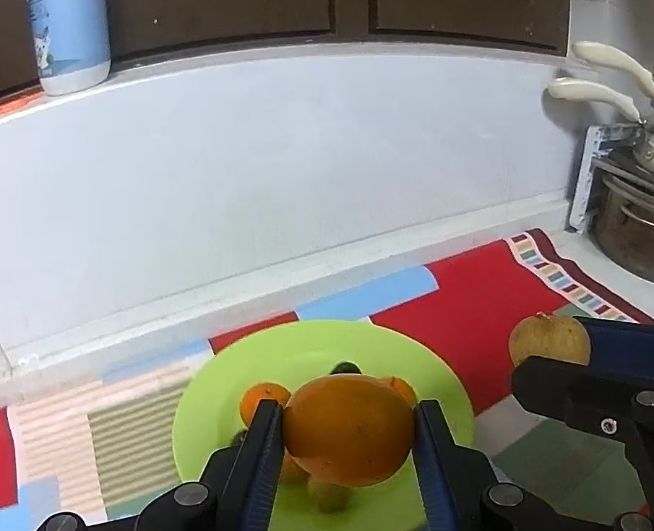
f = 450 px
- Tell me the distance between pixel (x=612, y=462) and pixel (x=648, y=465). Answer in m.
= 0.265
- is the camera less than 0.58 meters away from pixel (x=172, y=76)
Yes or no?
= yes
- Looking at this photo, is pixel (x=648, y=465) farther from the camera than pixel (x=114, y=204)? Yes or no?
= no
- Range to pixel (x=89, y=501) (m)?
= 0.256
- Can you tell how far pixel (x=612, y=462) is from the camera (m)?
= 0.263
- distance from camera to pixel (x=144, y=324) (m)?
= 0.367
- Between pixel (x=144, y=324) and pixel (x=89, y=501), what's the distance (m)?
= 0.161
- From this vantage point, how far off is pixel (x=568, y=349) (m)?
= 0.123
